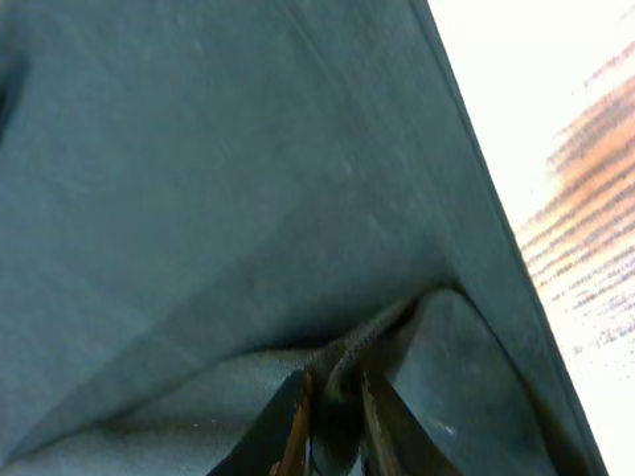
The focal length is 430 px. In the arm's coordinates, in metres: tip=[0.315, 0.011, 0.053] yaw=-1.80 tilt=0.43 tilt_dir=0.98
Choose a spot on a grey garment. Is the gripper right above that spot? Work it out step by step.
Grey garment: pixel (204, 184)
Spot straight below the gripper: (409, 287)
Gap right in the image ≈ -0.088 m
Gap up in the image ≈ 0.031 m
Image right, in the arm's axes = (cos(yaw), sin(yaw)) = (cos(-1.80), sin(-1.80)) = (-0.227, -0.974)
Image up, in the arm's axes = (-sin(yaw), cos(yaw)) = (0.974, -0.227)
Move = gap right × image right + gap up × image up = -0.088 × (-0.227, -0.974) + 0.031 × (0.974, -0.227) = (0.050, 0.079) m
Goal = tip + move = (0.315, 0.011) + (0.050, 0.079) = (0.365, 0.090) m
Distance to move = √(0.050² + 0.079²) = 0.093 m
Lined up (within 0.02 m)? 0.093 ≥ 0.02, so no
